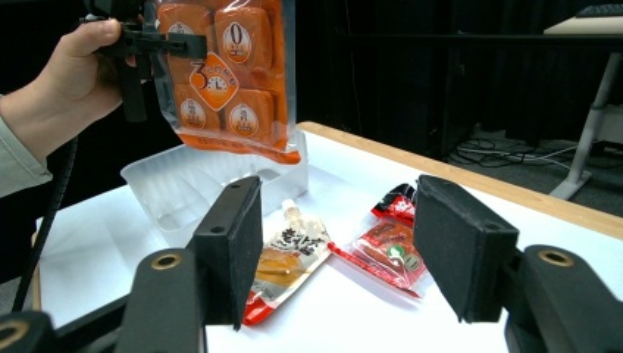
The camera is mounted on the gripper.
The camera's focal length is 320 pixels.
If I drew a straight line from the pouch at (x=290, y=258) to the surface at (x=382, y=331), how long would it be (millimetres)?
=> Around 120 mm.
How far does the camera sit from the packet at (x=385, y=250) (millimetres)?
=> It's 336 mm away.
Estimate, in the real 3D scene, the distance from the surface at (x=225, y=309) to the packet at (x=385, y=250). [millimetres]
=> I'd say 284 mm.
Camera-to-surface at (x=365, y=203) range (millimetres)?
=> It's about 452 mm away.
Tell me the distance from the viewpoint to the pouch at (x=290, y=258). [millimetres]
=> It's about 350 mm away.
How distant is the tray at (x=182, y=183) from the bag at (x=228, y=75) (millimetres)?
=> It's about 221 mm.
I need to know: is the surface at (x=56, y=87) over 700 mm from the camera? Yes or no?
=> no
